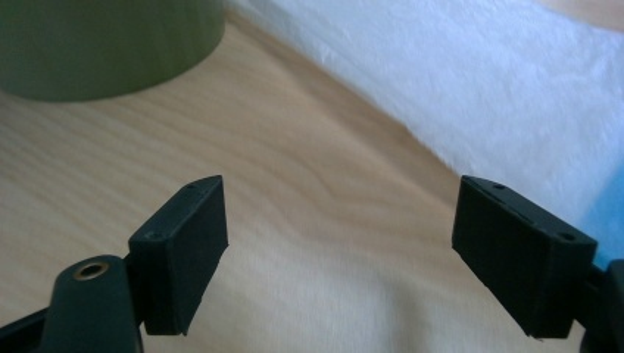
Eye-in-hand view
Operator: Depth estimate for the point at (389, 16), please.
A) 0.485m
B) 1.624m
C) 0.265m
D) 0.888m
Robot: C
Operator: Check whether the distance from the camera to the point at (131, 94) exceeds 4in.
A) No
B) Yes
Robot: B
